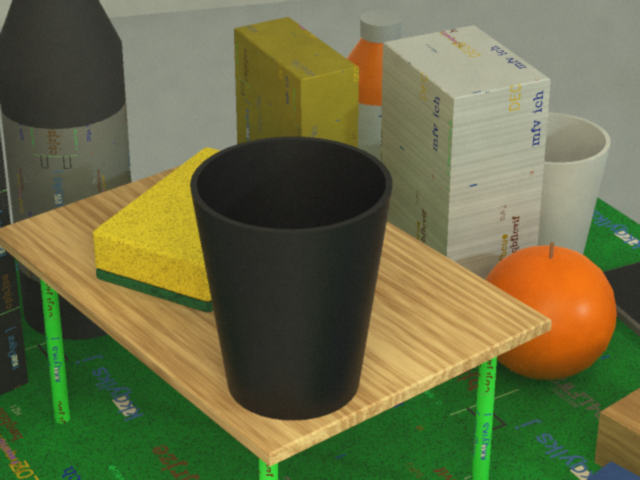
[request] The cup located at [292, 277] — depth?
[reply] 69.7 cm
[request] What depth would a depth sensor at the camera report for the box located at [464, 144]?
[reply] 96.8 cm
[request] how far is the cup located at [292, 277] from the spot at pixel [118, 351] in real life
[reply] 34.6 cm
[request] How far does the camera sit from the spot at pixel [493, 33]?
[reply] 371.9 cm
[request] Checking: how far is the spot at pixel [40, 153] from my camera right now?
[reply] 96.4 cm
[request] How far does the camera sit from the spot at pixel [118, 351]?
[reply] 101.8 cm
